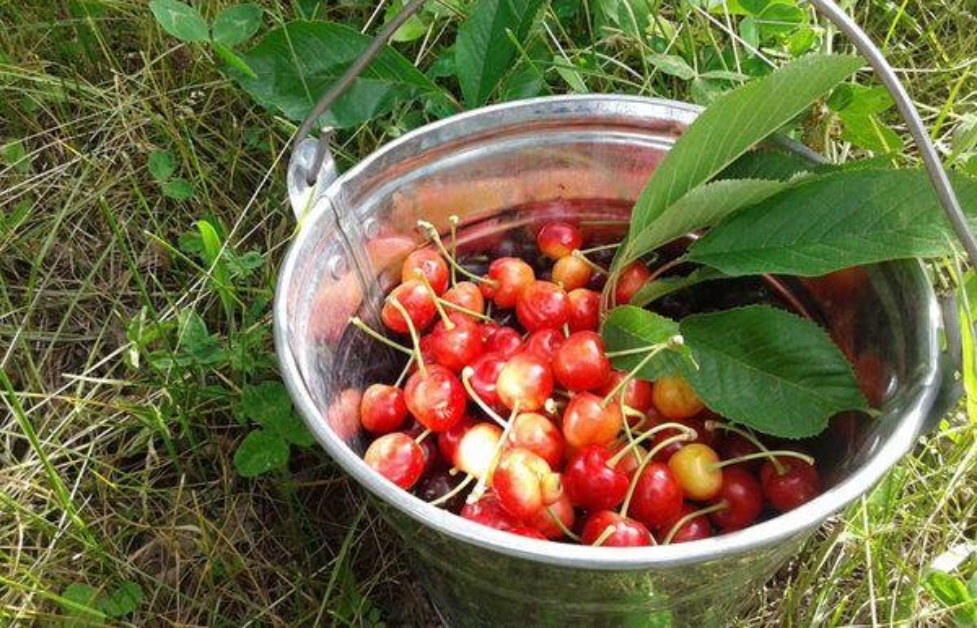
How far away from the viewer does the pile of cherries sit? I need it in inches. Tell me briefly.
It's 22.8in away.
How big is the depth gap between the green leaf @ [736, 129] and the bucket rim @ [606, 553]? I need it in inches. Tell me briefly.
That's about 3.0in.
How far is the cherry stem @ [766, 456] from me, looking through this camera? I need it in inches. Tell me briefly.
Around 22.4in.
Let me know the depth of pixel [334, 527]. I need it in inches. Tell me briefly.
Depth: 26.7in.
Please tell me the depth of the red cherry @ [525, 484] as seen from the camera. I need it in inches. Tell me briefly.
Close to 21.2in.
Give me the range from the camera to pixel [21, 357]. I need it in inches. Tell me briefly.
28.1in or so.
